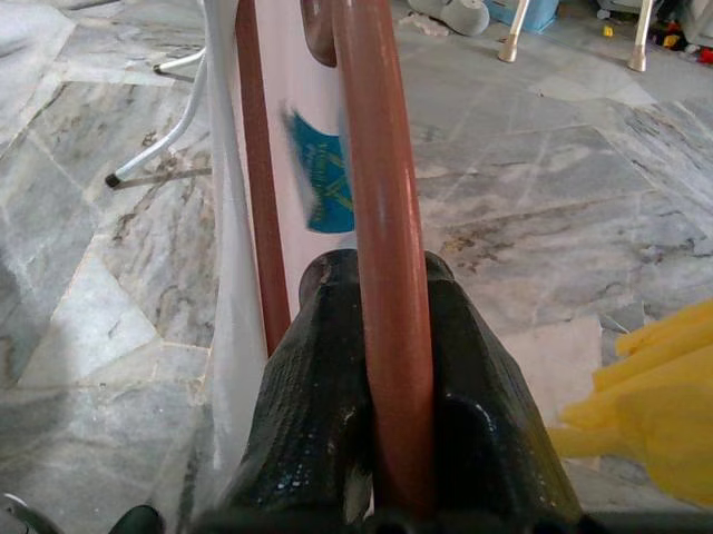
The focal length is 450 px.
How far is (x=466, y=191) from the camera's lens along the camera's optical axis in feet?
3.853

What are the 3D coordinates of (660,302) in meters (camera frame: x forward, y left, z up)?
(1.019, -0.691, -0.087)

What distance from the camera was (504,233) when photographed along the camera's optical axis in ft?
3.609

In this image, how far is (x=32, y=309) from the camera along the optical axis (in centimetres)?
89.2

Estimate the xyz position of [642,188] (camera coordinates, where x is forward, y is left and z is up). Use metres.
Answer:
(1.249, -0.798, 0.207)

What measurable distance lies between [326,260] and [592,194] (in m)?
1.300

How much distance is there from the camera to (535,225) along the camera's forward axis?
1125mm

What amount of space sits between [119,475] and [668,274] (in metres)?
1.215

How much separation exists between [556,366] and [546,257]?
27.8cm

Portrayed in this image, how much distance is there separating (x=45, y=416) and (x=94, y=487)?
15.8 cm

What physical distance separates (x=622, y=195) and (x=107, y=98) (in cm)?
143.8

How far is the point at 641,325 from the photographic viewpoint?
0.976m

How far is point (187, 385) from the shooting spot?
0.831m

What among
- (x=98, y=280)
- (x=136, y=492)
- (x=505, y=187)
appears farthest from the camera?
(x=505, y=187)

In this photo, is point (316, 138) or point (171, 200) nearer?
point (316, 138)

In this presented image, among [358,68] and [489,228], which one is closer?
[358,68]

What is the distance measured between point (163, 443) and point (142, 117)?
0.877m

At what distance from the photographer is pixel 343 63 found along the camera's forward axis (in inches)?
2.48

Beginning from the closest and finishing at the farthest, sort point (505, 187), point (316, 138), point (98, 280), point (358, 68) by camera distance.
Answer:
point (358, 68) → point (316, 138) → point (98, 280) → point (505, 187)

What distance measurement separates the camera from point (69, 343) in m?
0.859

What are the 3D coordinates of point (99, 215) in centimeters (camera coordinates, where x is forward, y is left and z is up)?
(103.4, 57.4, 10.9)

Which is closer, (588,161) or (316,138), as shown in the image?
(316,138)

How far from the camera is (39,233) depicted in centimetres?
99.4
